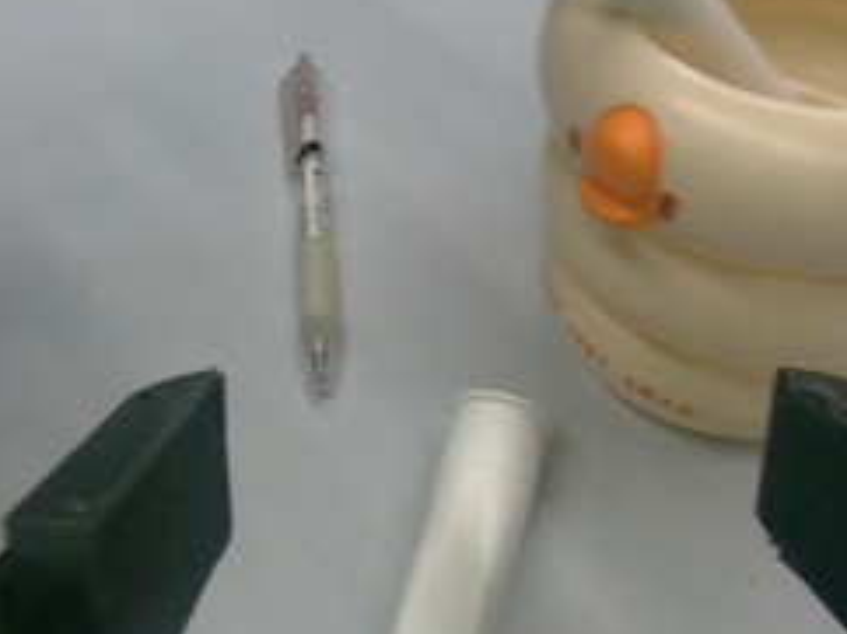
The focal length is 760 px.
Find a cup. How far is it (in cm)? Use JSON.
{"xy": [841, 176], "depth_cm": 11.5}
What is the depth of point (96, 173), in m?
0.28
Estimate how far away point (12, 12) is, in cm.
34.0
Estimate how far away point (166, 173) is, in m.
0.27
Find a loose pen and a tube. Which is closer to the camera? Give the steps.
Loose pen: pixel (313, 222), depth: about 24.2 cm
Tube: pixel (456, 590), depth: about 16.4 cm
Compare the depths: 16.4 < 24.2
Closer: tube
